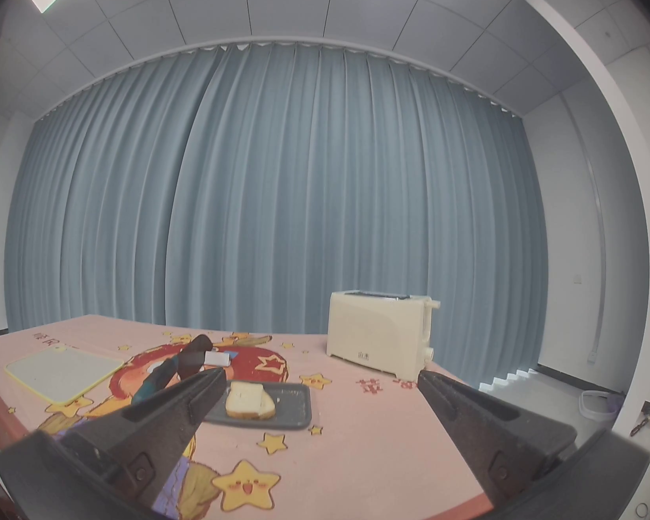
> What depth does the camera see pixel (465, 246) at?
125.6 cm.
> Pixel (384, 379) nearer to the lens than pixel (231, 122)?
Yes.
> Checking: how far is pixel (343, 395) from pixel (444, 179)?
147.8 cm.
> nearer the camera? pixel (444, 179) or pixel (343, 395)
Pixel (343, 395).
> What's the range from the camera to pixel (407, 338)?
35.5 cm.
> how far apart pixel (458, 348) and pixel (384, 379)
127.8 cm.
